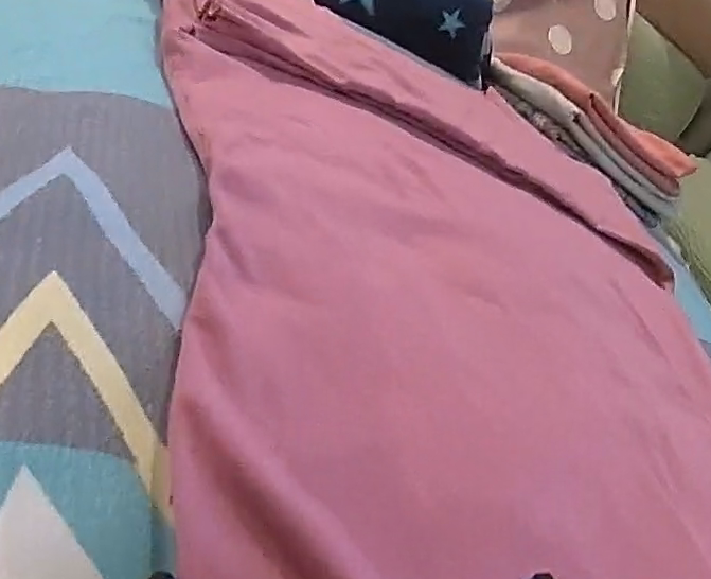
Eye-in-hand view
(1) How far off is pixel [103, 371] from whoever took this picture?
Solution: Around 14.2 cm.
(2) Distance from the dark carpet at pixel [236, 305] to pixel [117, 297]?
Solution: I can't see the dark carpet here.
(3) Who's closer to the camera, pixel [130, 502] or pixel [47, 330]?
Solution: I'd say pixel [130, 502].
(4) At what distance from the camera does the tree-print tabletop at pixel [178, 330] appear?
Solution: I can't see the tree-print tabletop here.
